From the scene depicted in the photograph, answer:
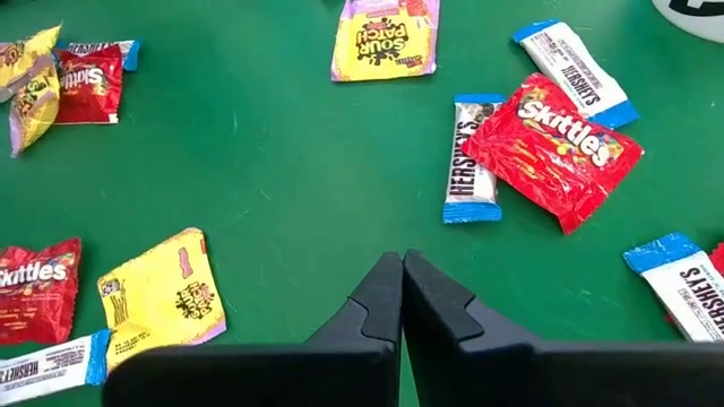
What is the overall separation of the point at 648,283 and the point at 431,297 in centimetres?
17.4

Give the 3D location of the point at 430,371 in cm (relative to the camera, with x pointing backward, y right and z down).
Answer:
(-7.3, 1.2, 3.3)

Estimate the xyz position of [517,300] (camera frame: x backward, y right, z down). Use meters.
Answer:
(-0.202, 0.081, 0.053)

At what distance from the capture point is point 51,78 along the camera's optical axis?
312mm

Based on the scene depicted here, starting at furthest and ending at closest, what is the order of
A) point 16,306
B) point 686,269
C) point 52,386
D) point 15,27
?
point 15,27 > point 16,306 > point 52,386 > point 686,269

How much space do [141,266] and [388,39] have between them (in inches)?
9.50

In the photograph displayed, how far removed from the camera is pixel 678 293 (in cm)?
17.9

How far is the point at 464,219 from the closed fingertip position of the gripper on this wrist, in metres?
0.117

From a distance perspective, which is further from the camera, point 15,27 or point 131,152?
point 15,27

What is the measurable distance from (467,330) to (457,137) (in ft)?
0.621

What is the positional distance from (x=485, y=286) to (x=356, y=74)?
0.176 meters

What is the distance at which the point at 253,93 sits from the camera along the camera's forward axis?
294 mm

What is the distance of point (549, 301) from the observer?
0.650ft

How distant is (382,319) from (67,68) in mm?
400

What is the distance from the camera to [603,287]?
195 millimetres

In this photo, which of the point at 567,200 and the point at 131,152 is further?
the point at 131,152

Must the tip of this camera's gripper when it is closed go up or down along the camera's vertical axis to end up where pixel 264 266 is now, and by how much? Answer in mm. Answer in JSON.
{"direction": "down", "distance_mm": 23}

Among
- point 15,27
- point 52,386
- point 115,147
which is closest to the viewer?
point 52,386

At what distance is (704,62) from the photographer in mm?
226

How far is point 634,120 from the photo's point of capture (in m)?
0.222

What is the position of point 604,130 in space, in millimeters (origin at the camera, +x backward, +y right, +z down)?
(-218, 140, -44)

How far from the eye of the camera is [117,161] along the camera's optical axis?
0.300m

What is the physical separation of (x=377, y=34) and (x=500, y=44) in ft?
0.298

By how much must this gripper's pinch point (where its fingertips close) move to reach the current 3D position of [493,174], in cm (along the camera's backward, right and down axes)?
(-11.1, 6.4, -3.6)

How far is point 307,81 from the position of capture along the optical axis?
28.7 cm

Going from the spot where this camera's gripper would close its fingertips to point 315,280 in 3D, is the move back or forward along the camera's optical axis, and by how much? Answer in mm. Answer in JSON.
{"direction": "forward", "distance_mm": 120}

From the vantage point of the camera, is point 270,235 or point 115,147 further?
point 115,147
